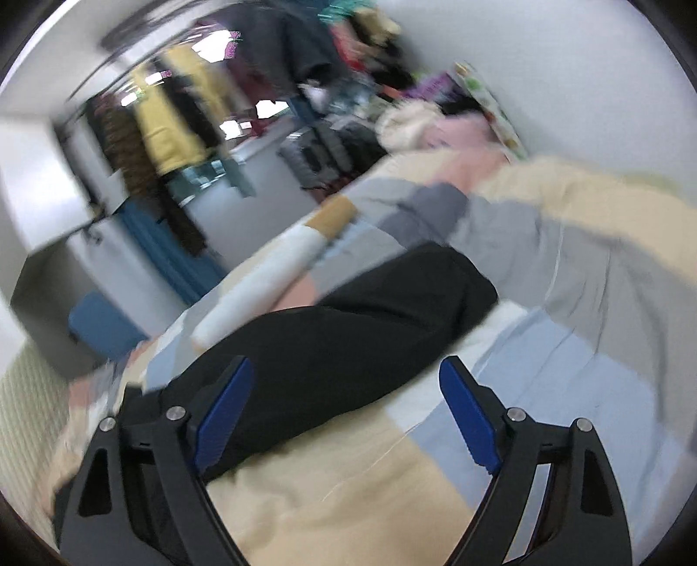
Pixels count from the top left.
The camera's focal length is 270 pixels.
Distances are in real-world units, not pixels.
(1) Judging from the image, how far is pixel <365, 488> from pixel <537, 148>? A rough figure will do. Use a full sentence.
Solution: From pixel <365, 488> to pixel <537, 148> it is 163 cm.
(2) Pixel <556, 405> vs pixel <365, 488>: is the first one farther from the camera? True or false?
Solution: false
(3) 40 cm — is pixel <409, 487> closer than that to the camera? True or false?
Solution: true
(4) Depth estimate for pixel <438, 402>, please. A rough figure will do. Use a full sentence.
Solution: Relative to the camera, pixel <438, 402> sits at a depth of 21 cm.
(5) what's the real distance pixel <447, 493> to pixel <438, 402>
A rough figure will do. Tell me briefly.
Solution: Straight-line distance, pixel <447, 493> to pixel <438, 402>: 9 cm.
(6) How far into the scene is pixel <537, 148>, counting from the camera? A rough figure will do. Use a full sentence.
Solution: The depth of pixel <537, 148> is 103 cm.
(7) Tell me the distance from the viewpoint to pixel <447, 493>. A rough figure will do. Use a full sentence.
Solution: Pixel <447, 493> sits 15 cm from the camera.
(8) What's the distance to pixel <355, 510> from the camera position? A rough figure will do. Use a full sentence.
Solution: The distance from the camera to pixel <355, 510> is 17 cm.
